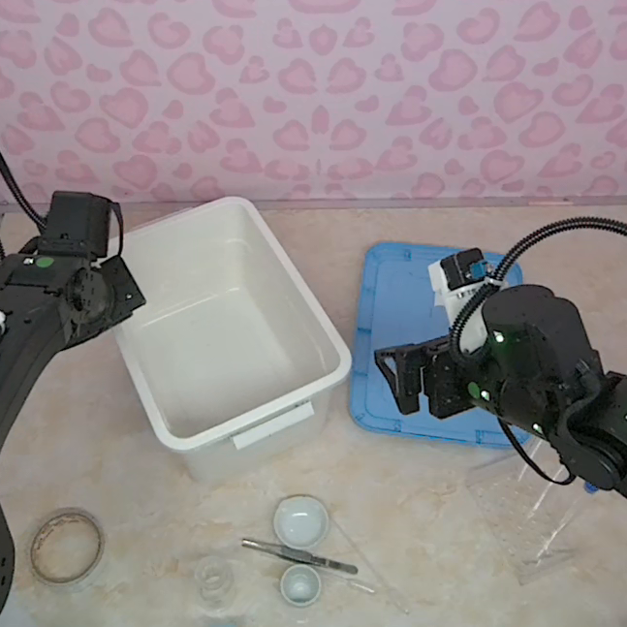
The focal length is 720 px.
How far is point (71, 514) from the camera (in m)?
0.883
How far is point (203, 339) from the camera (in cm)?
105.9
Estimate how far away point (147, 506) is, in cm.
90.6
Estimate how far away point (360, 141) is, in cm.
117.1
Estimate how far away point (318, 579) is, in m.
0.813
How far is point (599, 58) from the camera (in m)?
1.059
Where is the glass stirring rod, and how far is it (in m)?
(347, 535), 0.880 m
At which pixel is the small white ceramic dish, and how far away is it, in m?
(300, 584), 0.832 m
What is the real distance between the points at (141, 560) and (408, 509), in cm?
33.1
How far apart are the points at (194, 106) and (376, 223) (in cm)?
35.6
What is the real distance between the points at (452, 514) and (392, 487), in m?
0.078
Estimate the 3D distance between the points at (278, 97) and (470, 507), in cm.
64.2
